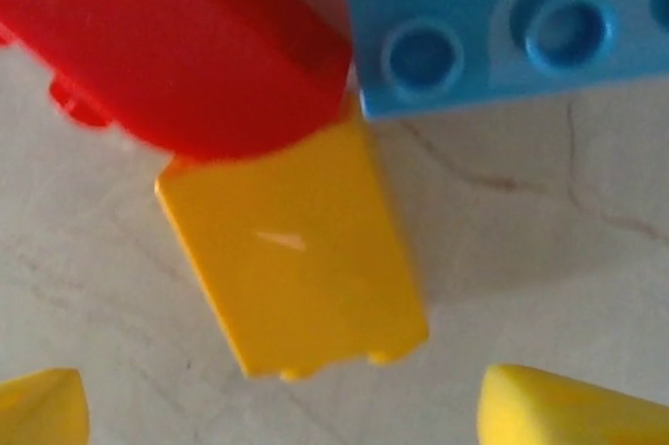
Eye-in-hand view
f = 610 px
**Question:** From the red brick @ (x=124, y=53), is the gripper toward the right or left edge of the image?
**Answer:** right

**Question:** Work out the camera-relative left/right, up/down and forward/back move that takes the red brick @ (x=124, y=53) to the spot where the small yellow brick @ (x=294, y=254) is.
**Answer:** right 1.9 centimetres, down 2.5 centimetres and forward 2.5 centimetres

